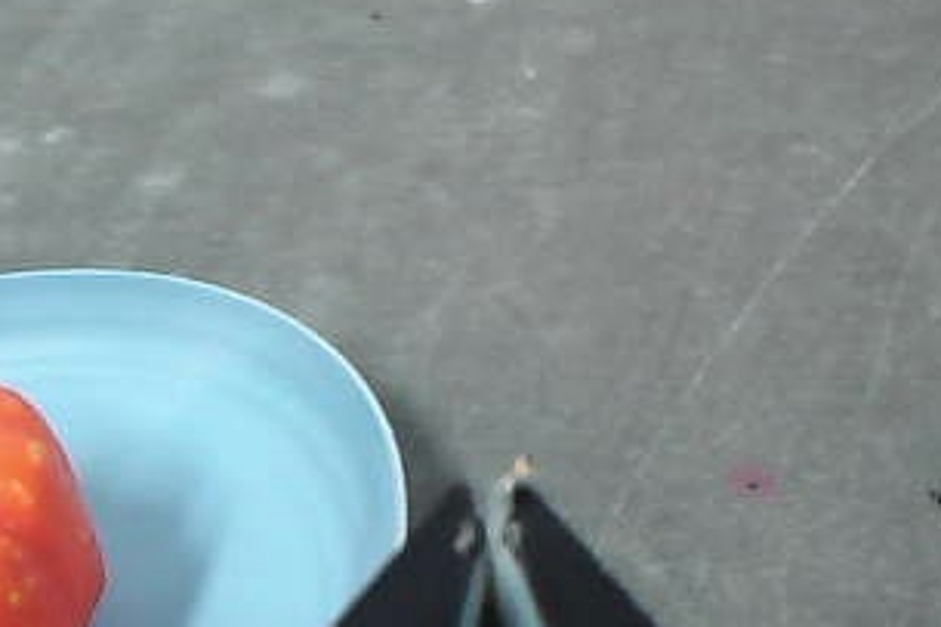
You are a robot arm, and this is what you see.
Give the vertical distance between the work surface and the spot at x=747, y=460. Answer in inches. 0.0 inches
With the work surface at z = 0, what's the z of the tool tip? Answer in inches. 4.6 inches
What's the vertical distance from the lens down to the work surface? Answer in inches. 8.4 inches
